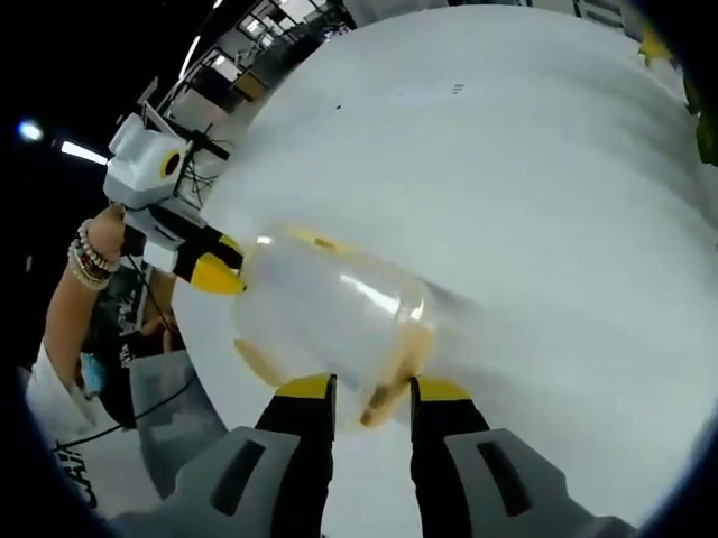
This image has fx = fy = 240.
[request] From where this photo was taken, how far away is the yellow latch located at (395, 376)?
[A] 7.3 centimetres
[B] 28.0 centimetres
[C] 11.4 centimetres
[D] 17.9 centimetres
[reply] C
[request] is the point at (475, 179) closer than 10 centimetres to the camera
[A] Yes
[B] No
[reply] B
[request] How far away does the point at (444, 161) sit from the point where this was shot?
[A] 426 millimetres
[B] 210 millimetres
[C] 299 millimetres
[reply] B
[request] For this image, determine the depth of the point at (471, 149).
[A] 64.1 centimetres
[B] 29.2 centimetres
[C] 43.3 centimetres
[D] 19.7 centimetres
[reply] D
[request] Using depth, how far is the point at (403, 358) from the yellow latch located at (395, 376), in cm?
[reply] 1.0 centimetres
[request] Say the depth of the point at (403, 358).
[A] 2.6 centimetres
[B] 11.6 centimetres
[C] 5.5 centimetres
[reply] B
